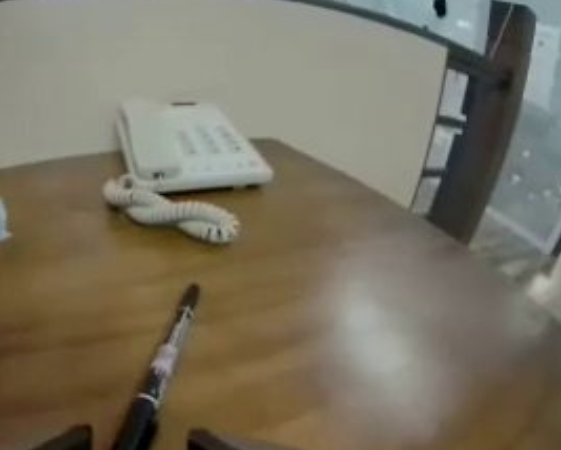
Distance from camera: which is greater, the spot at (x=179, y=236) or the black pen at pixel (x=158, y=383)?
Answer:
spot at (x=179, y=236)
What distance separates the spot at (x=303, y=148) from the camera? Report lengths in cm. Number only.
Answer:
69
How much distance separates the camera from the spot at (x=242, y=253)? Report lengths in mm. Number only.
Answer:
261
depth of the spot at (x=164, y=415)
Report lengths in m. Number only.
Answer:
0.12
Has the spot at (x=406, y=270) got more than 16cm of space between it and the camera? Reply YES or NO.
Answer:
YES
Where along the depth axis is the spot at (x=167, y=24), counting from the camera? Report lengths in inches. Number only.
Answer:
18
